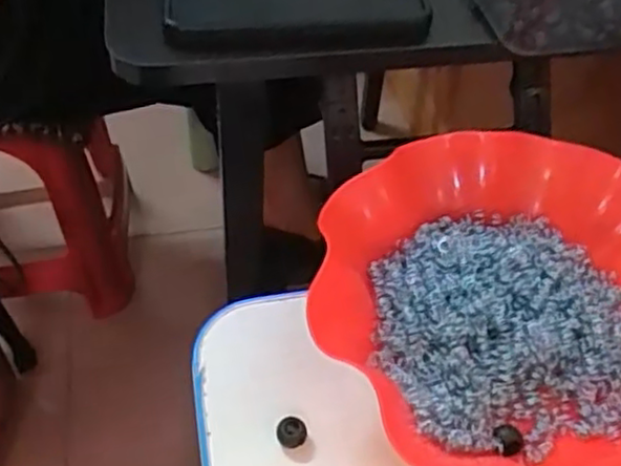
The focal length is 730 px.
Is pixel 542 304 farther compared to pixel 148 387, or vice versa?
pixel 148 387

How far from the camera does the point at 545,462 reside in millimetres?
371

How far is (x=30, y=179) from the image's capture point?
53.71 inches

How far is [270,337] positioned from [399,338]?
0.242 ft

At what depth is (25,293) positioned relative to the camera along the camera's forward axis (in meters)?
1.120

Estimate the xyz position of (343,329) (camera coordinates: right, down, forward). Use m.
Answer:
(0.017, 0.050, 0.383)

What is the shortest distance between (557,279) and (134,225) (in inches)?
40.79

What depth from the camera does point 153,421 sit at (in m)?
1.120

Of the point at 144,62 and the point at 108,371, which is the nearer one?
the point at 144,62

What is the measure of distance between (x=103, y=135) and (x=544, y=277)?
1.035m

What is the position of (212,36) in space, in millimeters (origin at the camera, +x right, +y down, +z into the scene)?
(-58, -117, 427)

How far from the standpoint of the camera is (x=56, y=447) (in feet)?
3.574

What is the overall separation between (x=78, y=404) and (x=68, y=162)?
15.99 inches

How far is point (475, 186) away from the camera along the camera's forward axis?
47.5 cm

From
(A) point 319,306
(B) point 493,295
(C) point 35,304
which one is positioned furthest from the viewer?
(C) point 35,304

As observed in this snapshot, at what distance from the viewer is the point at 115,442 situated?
1.099 metres

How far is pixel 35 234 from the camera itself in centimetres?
143.8

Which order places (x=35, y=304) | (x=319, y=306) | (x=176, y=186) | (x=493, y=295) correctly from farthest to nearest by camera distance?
(x=176, y=186) > (x=35, y=304) > (x=493, y=295) > (x=319, y=306)

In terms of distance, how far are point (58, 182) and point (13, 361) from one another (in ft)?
0.996

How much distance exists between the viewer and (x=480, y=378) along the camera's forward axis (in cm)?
39.1

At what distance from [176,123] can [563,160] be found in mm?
941

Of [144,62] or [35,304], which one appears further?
[35,304]

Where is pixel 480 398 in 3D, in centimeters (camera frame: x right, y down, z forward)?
(9.0, 8.7, 38.6)
